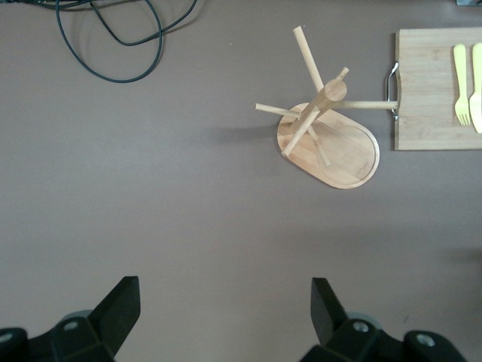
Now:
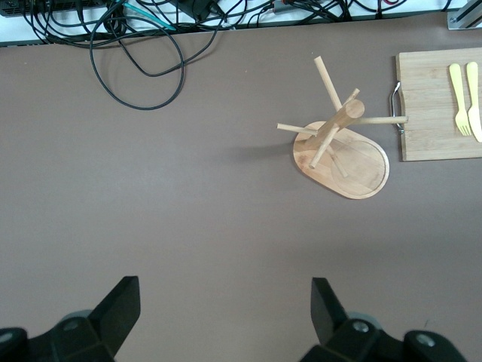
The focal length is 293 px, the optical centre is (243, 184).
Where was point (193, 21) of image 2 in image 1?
out of view
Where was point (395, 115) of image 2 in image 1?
[389, 99]
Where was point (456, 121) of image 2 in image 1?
[455, 109]
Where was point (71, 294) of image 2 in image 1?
[40, 275]
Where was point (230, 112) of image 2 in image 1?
[211, 89]
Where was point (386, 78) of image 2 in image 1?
[384, 57]
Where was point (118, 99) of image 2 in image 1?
[90, 69]
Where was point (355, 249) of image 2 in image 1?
[337, 241]
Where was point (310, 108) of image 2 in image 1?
[298, 88]
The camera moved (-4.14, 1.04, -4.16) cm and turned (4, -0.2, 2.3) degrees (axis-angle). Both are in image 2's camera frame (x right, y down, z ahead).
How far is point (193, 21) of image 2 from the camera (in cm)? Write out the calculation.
Same point in image 1: out of view, so can't triangulate
Depth by eye: about 66.8 cm
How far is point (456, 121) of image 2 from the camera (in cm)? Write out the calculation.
Same point in image 1: (455, 109)
Lens distortion: small
Without the rotation = (455, 109) rotated by (-4, 0.2, -2.3) degrees = (450, 122)
Shift in x = 450 - 456 = -6 px, too small to triangulate
Depth by eye: about 62.5 cm
